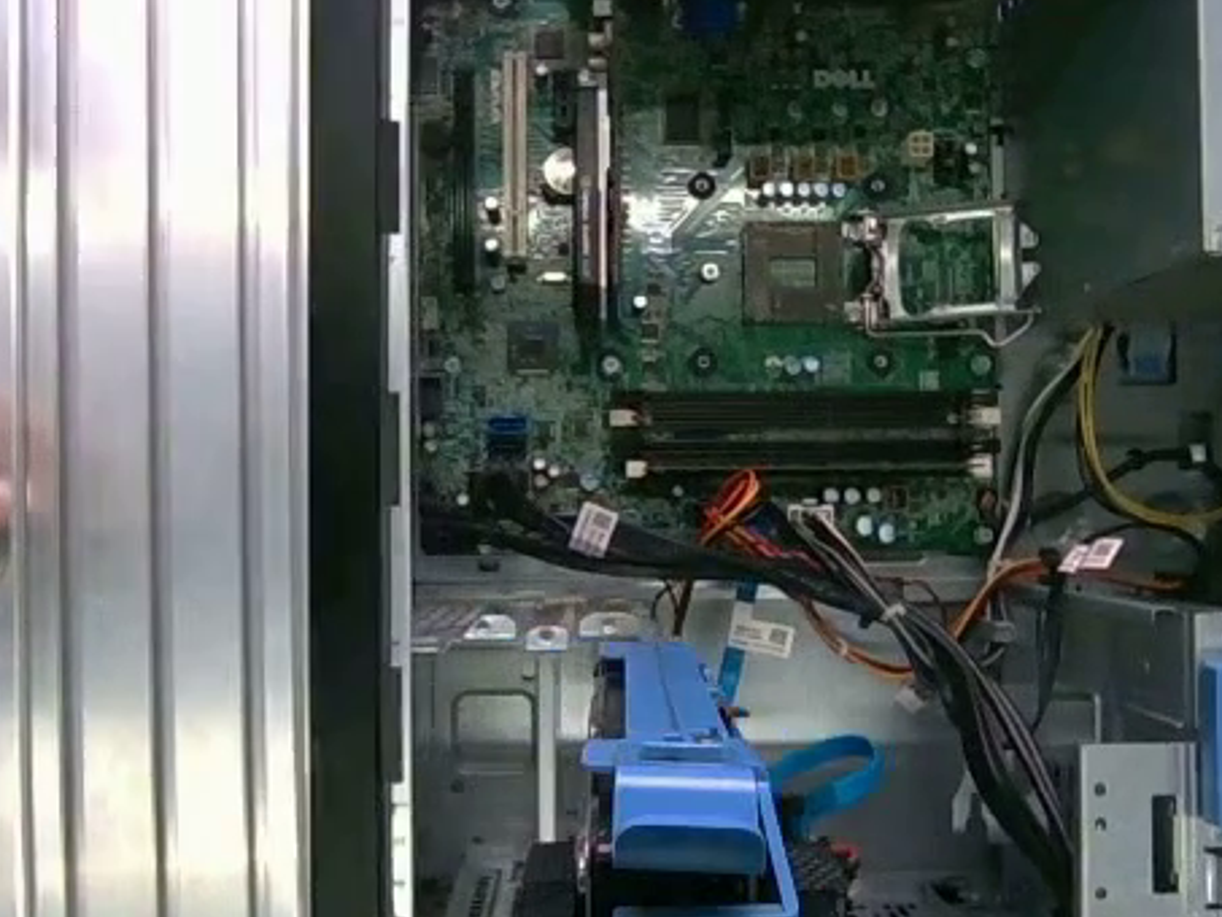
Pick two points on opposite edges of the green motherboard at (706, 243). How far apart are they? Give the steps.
Real span ≈ 19.8 cm
Endpoints: (700, 501), (711, 37)
Span in the image = √((711 − 700)² + (501 − 37)²) = 464 px
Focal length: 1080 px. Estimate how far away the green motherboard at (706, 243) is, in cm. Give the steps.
Distance from the camera = focal length × real span / span in the image = 1080 × 19.8 / 464 = 46.1 cm
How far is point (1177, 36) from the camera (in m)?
0.329
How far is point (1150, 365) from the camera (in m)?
0.464
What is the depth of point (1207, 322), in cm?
43.7
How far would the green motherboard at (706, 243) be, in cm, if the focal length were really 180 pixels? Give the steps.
Distance from the camera = focal length × real span / span in the image = 180 × 19.8 / 464 = 7.7 cm
